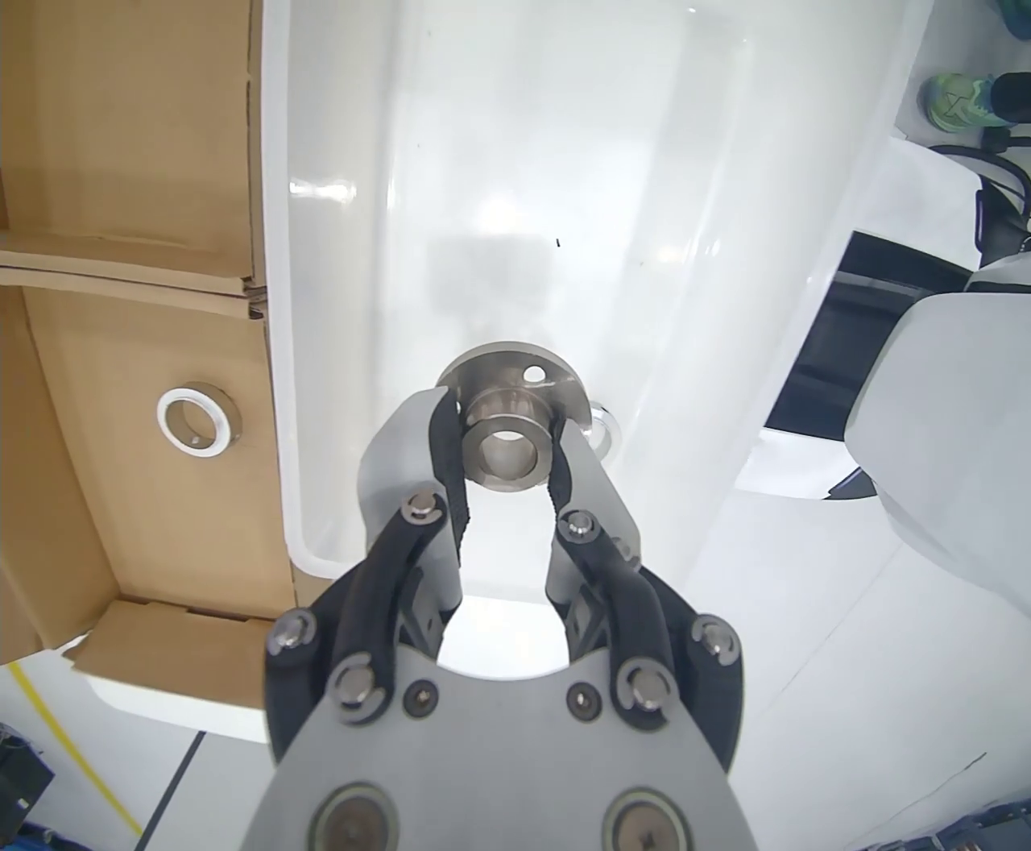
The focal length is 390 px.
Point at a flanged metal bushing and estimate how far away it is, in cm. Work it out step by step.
Pixel: (511, 372)
Edge pixels: (496, 342), (542, 482)
Size in the image = √((542 − 496)² + (482 − 342)²) = 147 px
Actual size ≈ 5.0 cm
Distance from the camera = focal length × actual size ÷ size in the image = 390 × 5.0 ÷ 147 = 13.3 cm
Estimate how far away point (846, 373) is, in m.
0.596
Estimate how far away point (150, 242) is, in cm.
20.8
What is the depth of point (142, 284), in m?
0.157
